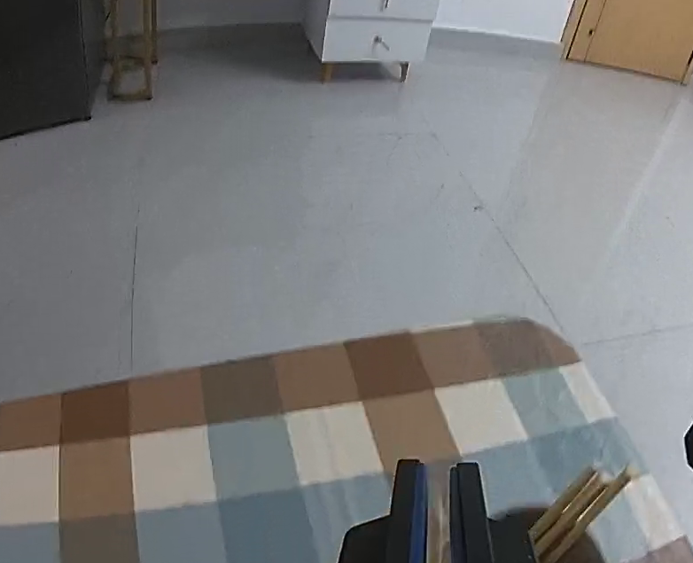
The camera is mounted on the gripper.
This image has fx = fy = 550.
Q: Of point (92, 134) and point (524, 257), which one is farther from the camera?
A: point (92, 134)
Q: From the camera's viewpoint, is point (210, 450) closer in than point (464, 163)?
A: yep
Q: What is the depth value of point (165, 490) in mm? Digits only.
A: 359
